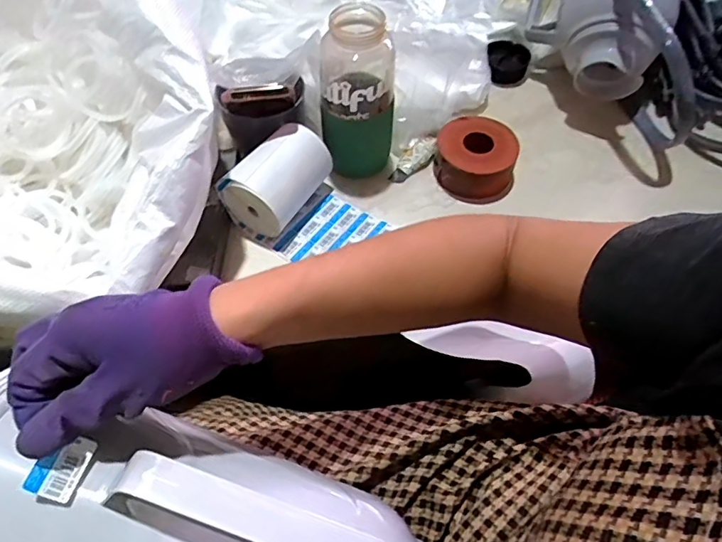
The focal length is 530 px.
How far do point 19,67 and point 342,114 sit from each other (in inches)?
12.69

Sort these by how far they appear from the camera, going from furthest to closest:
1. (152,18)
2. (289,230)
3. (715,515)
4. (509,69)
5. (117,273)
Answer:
(509,69) → (289,230) → (152,18) → (117,273) → (715,515)

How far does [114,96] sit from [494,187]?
0.436 metres

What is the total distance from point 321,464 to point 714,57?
689mm

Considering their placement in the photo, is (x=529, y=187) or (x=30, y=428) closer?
(x=30, y=428)

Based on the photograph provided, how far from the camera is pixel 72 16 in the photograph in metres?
0.514

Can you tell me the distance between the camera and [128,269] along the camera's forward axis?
1.400 ft

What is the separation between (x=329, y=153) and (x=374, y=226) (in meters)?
0.099

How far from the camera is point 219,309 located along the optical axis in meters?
0.303

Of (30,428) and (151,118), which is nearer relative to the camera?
(30,428)

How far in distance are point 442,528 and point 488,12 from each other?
2.356 ft

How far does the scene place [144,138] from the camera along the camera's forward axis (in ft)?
1.619

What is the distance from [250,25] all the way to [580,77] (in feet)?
1.522

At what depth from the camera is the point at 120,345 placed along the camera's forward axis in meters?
0.287

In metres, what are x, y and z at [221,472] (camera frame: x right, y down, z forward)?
(-0.091, 0.131, 0.345)

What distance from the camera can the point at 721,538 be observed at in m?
0.222

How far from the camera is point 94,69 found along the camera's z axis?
0.518 meters

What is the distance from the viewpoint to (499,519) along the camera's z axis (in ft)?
1.356

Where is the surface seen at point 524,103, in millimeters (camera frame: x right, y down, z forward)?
(231, -236, 745)

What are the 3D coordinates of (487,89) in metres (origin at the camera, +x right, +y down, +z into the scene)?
(0.179, -0.255, 0.744)

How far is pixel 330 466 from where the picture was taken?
0.462 meters

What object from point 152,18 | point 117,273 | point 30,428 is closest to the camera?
point 30,428
